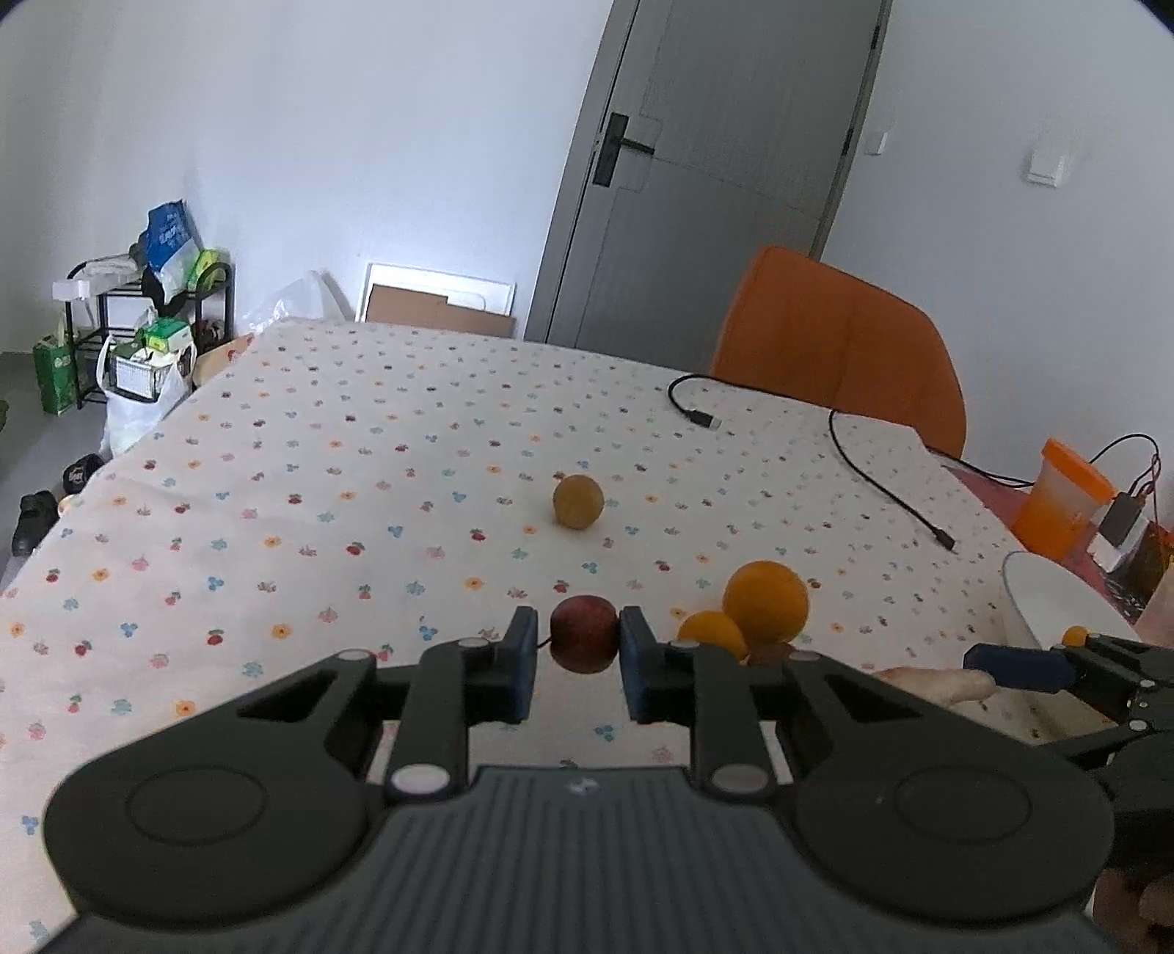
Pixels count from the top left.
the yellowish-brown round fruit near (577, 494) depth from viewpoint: 0.26 meters
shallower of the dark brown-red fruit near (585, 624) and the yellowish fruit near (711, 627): The dark brown-red fruit
